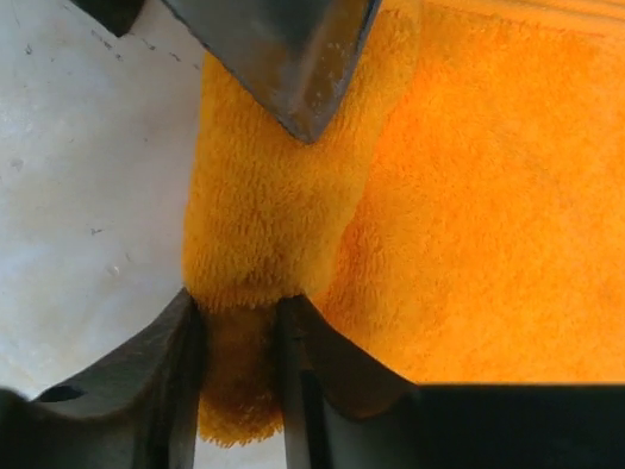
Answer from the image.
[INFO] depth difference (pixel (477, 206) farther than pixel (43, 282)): 1.2 inches
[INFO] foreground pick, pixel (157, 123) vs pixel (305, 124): Pixel (305, 124)
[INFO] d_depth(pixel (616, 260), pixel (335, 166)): 2.4 inches
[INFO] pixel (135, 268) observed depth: 5.6 inches
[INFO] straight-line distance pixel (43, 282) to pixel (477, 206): 5.1 inches
